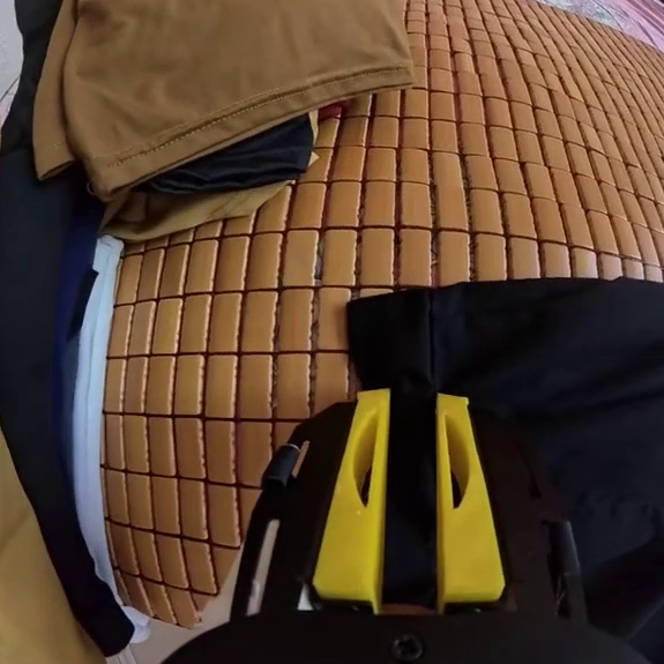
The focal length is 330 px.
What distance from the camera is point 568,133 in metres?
0.215

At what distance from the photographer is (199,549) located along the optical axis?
0.173 m

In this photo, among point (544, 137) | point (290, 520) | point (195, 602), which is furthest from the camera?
point (544, 137)

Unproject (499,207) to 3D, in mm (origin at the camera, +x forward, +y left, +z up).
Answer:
(199, -110, 91)

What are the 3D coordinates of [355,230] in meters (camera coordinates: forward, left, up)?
(0.206, -0.013, 0.065)

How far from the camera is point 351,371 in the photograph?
18.4 cm

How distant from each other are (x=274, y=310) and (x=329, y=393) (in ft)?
0.201

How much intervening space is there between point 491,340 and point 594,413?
0.083m

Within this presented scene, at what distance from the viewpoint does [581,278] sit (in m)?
0.170

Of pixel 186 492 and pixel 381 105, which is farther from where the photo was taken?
pixel 381 105

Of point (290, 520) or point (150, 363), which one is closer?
point (290, 520)

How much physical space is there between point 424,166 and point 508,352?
14.7 centimetres

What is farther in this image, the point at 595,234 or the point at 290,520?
the point at 595,234

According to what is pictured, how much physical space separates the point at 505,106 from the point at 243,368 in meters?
0.300

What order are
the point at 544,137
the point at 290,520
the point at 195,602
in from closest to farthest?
the point at 290,520
the point at 195,602
the point at 544,137

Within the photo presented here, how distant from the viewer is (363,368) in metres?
0.181

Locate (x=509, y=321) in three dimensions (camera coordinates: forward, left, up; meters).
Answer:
(0.169, -0.101, 0.009)

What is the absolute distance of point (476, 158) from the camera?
215mm

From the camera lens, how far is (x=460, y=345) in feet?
0.562

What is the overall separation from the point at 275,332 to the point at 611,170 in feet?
1.027

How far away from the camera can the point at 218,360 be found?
20.0cm

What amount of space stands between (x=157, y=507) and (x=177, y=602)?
71 mm

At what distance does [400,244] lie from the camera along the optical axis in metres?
0.200
